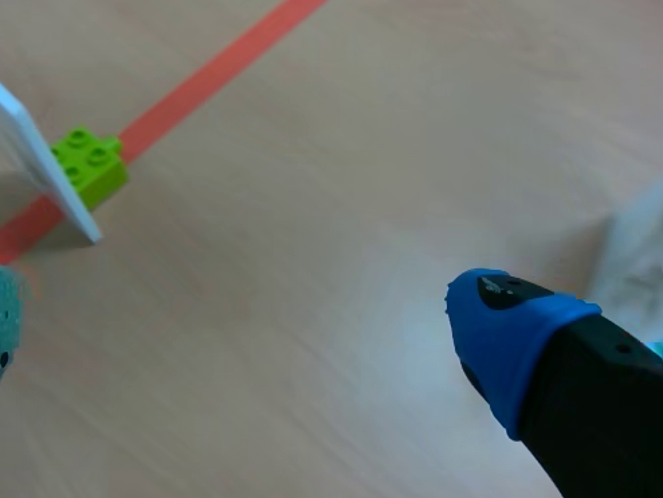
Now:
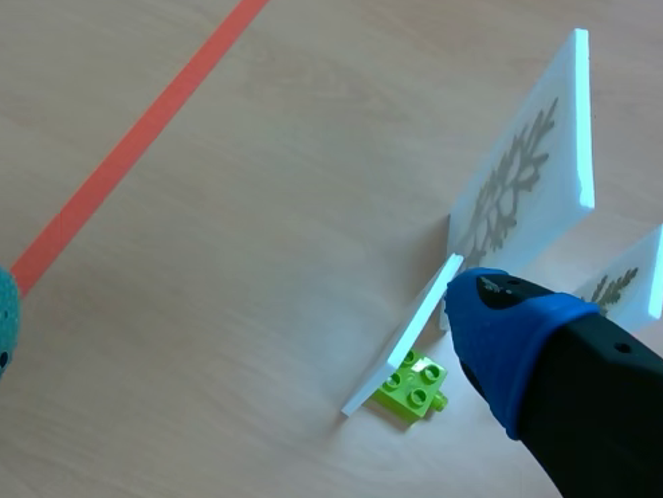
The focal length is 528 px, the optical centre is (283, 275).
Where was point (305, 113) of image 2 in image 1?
[452, 55]
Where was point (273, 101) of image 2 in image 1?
[415, 33]
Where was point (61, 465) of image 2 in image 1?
[74, 413]
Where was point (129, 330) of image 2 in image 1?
[185, 275]
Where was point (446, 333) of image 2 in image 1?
hidden
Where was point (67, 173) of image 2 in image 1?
[155, 77]
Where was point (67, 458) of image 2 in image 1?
[83, 408]
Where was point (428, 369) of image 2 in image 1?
hidden
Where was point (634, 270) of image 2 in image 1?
out of view
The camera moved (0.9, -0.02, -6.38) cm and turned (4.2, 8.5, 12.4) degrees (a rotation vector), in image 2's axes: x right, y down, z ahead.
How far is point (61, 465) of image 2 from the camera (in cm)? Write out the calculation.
In image 1: (74, 413)
Lens distortion: small
Without the rotation = (74, 413) rotated by (-4.2, -8.5, -12.4) degrees = (14, 522)
Parallax in y = 522 − 465 = 57 px
Pixels from centre = 522 − 275 = 247 px
Depth = (focal length × move down − pixels from centre × move ahead) ÷ parallax = (528 × (-0.02) − 247 × (-6.38)) ÷ 57 = (-10.56 − (-1575.86)) ÷ 57 = 1565.3 ÷ 57 = 27.5 cm
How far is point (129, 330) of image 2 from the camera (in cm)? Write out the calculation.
In image 1: (185, 275)
Lens distortion: small
Without the rotation = (185, 275) rotated by (-4.2, -8.5, -12.4) degrees = (108, 345)
Parallax in x = 108 − 129 = -21 px
Pixels from centre = 108 − 283 = -175 px
Depth = (focal length × move right − pixels from centre × move ahead) ÷ parallax = (528 × 0.9 − (-175) × (-6.38)) ÷ (-21) = (475.2 − 1116.5) ÷ (-21) = -641.3 ÷ (-21) = 30.5 cm
